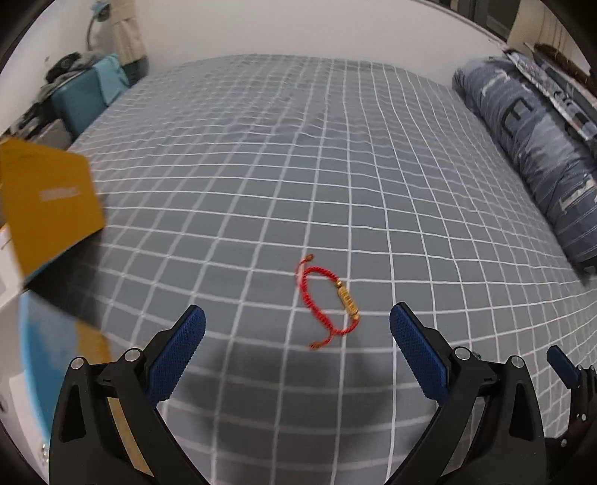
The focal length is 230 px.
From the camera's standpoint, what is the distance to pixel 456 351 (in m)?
0.06

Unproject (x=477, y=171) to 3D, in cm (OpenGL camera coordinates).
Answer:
(43.1, 17.6, -39.9)

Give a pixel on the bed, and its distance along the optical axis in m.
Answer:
[335,149], 0.385 m

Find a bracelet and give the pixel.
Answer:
(328, 298)

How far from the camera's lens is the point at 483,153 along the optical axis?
45.6cm

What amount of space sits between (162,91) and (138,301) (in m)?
0.78

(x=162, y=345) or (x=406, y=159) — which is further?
(x=406, y=159)

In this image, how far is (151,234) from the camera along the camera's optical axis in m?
0.25

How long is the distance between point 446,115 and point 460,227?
525 mm

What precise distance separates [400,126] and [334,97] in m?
0.20

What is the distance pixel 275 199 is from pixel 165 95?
0.67m

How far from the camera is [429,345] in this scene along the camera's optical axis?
0.07 metres

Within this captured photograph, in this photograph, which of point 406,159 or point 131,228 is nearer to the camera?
point 131,228

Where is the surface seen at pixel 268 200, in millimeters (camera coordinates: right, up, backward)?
(-38, 59, -297)

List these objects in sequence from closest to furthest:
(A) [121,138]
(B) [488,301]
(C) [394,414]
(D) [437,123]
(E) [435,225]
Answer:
(C) [394,414] < (B) [488,301] < (E) [435,225] < (A) [121,138] < (D) [437,123]

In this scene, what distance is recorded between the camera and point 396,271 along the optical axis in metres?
0.24

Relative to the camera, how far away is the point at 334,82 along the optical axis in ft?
1.94

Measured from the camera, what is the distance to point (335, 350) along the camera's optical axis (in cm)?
18.5

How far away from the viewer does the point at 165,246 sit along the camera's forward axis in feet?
0.80
